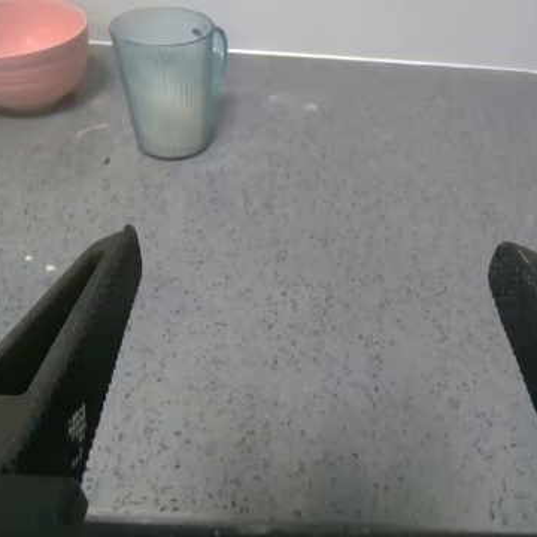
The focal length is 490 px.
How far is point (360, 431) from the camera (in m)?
0.28
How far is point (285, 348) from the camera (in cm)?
31.4
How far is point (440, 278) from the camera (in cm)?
36.4
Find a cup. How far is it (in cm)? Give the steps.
Position in the image: (167, 79)
Edges: (125, 92), (225, 67)
Size in the image = √((225 - 125)² + (92 - 67)²) = 103 px
Actual size ≈ 8.8 cm
Depth = focal length × actual size / size in the image = 490 × 8.8 / 103 = 41.9 cm
